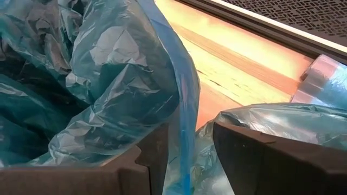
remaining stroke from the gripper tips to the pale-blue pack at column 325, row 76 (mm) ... 178
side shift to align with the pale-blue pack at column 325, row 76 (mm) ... 233 to the right
